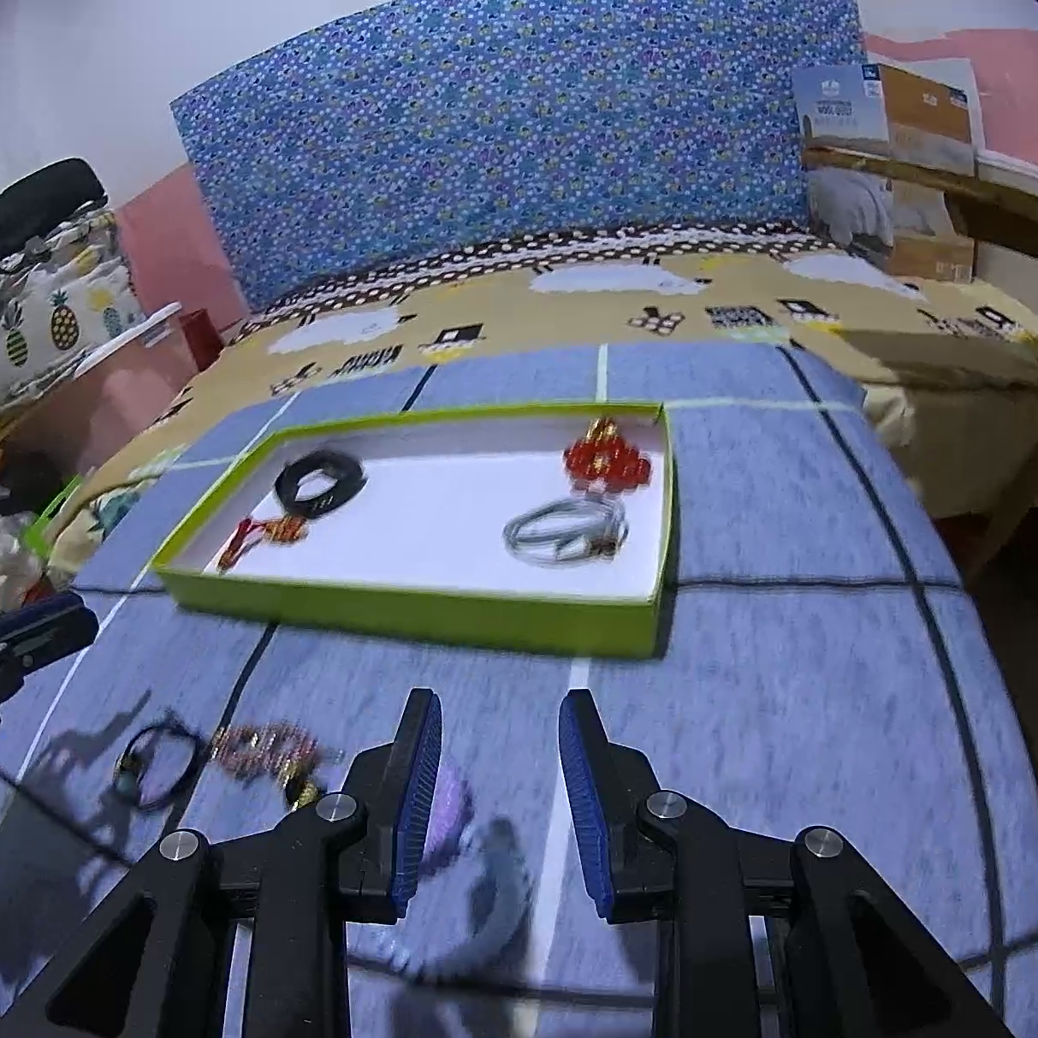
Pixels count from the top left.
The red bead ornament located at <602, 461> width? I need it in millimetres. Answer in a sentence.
A grasp on the red bead ornament located at <602, 461> requires a jaw opening of about 37 mm.

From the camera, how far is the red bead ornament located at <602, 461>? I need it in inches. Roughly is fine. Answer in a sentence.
Along the camera's viewing axis, the red bead ornament located at <602, 461> is 11 in out.

